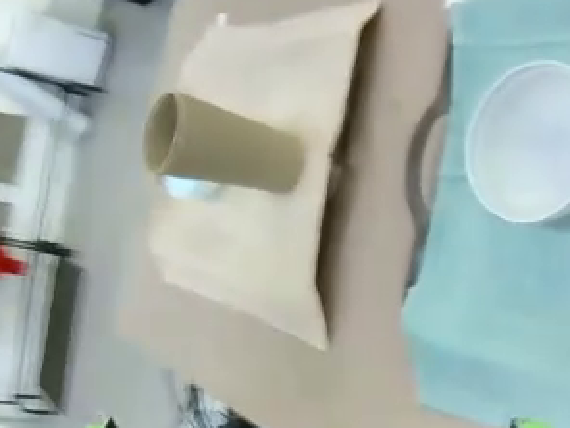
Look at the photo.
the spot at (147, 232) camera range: 1.029 m
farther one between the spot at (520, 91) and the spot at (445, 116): The spot at (445, 116)
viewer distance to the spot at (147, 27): 3.653 m
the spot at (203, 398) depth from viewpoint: 1.055 m
